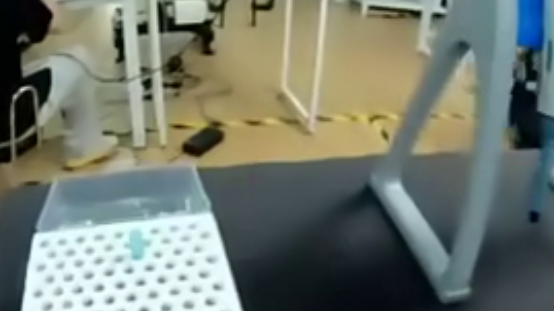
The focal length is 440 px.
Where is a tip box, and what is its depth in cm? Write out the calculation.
Location: (132, 299)
Endpoints: (22, 298), (231, 272)
Size in the image = √((231 - 22)² + (298 - 272)²) = 211 px
Actual size ≈ 13.1 cm
Distance = focal length × actual size / size in the image = 440 × 13.1 / 211 = 27.3 cm
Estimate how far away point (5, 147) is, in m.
1.259
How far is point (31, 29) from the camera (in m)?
1.161
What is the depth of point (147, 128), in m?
2.063
